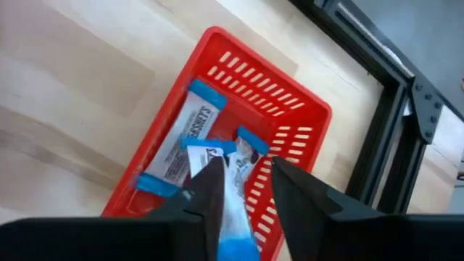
From the wrist camera's view, toward which side should the red basket @ column 290, row 119 be moved to get in line with the gripper?
left
In the camera image, is the blue-and-white bar @ column 230, row 206 up or down from the red basket @ column 290, row 119?
down
Quick check: is the blue-and-white bar @ column 230, row 206 to the left of the end effector? True or false?
True
